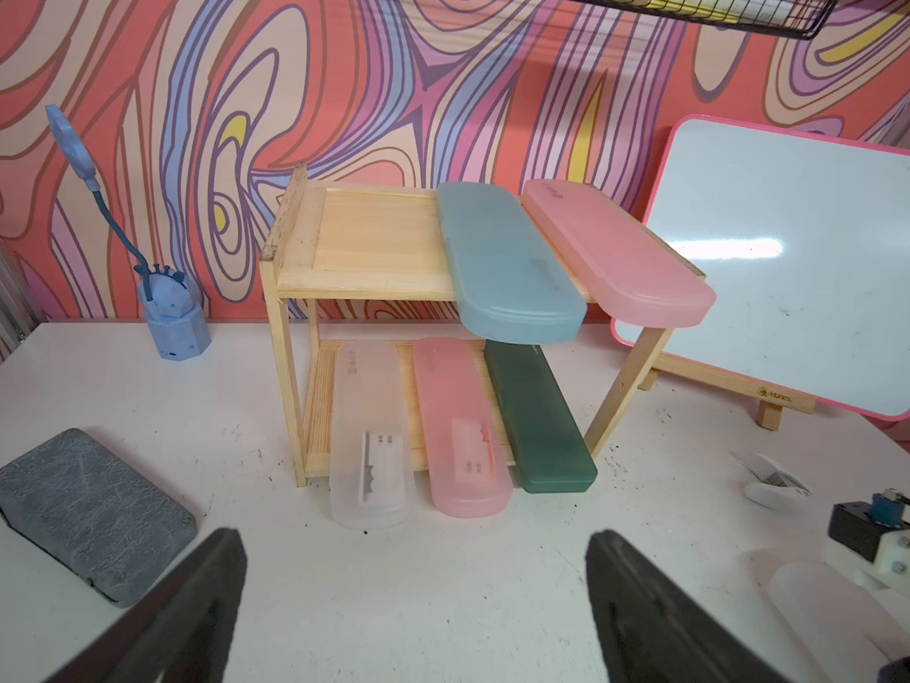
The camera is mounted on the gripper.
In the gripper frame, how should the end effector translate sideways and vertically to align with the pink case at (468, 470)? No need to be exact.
right by 5 centimeters; down by 18 centimeters
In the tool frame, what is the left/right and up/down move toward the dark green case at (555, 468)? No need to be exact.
right by 13 centimeters; down by 18 centimeters
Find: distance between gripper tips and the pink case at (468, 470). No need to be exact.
28 centimeters
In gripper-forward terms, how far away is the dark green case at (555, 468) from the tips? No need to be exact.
21 centimeters
